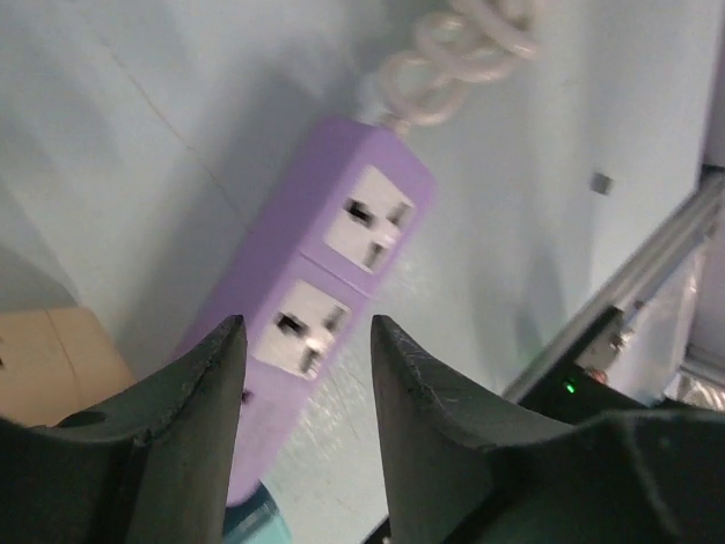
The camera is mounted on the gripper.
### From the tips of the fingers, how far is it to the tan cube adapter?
2.9 in

